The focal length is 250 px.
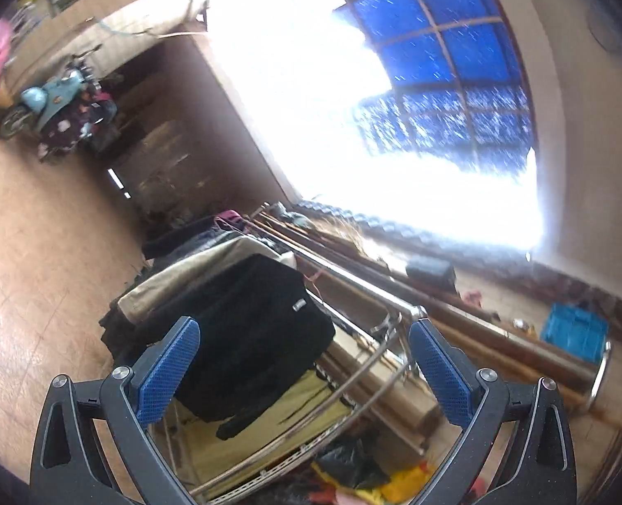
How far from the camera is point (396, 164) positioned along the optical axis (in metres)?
3.44

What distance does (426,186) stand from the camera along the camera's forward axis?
116.43 inches

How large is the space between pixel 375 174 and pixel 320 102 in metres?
1.45

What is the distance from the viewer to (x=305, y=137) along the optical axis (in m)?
3.89

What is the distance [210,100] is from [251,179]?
4.831 ft

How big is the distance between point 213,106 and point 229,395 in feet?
12.47

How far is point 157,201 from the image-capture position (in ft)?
13.24

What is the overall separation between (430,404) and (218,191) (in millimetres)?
4599

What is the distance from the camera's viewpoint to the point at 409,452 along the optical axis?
946 mm

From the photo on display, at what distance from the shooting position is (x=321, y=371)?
46.78 inches

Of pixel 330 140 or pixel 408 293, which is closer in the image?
pixel 408 293

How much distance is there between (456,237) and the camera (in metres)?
1.78

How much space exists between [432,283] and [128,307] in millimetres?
1349

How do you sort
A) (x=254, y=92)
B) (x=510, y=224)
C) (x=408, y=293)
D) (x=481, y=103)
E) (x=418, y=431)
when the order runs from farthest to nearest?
(x=254, y=92), (x=481, y=103), (x=510, y=224), (x=408, y=293), (x=418, y=431)

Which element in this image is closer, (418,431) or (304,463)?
(418,431)

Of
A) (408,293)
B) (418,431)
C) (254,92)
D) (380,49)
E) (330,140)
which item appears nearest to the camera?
(418,431)

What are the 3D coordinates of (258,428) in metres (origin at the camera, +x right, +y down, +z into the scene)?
(-0.252, 0.867, 1.004)

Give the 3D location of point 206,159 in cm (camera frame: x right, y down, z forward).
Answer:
(-194.3, -175.6, 424.0)

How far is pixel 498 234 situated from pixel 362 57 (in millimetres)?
2644

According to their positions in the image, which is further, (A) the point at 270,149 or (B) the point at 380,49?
(A) the point at 270,149

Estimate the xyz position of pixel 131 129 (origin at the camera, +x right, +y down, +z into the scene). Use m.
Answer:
(-3.469, -2.404, 3.576)

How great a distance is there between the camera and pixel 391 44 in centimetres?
210.1

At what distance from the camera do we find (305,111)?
3689 mm
